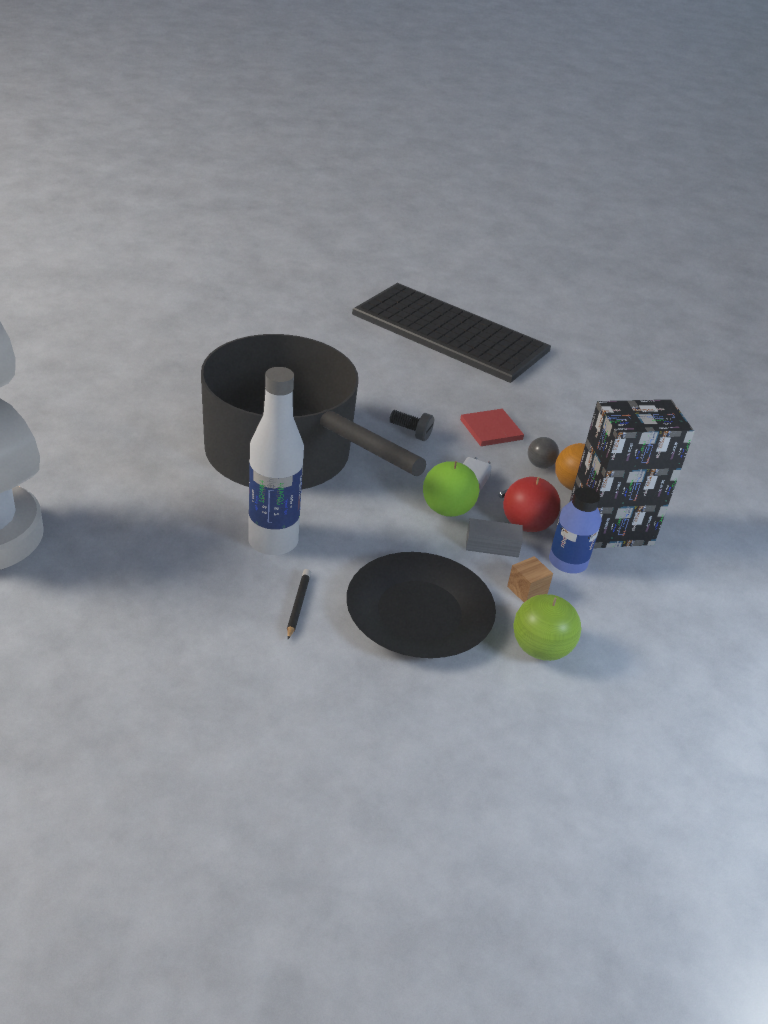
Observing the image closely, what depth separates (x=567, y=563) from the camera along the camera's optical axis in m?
1.215

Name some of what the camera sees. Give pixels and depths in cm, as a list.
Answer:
- pen (298, 602): 112.6 cm
- bolt (414, 423): 139.6 cm

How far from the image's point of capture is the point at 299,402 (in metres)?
1.427

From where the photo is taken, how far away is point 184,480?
4.226 ft

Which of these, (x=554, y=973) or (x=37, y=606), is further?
(x=37, y=606)

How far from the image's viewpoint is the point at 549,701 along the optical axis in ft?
3.489

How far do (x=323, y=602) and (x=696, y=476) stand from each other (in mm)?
587

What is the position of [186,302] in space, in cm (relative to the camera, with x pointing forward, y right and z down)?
(164.3, -32.0, -34.0)

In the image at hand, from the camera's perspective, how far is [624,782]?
3.256ft

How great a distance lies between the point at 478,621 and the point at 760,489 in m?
0.518

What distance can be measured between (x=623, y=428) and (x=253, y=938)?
670mm

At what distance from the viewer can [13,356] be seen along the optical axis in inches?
41.20

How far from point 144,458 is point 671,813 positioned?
0.768 meters

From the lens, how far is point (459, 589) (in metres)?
1.170

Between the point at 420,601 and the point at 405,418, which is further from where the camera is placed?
the point at 405,418

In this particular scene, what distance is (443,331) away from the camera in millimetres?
1618

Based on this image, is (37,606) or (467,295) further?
(467,295)

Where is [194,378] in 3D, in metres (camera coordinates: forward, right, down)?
(1.472, -0.275, -0.194)
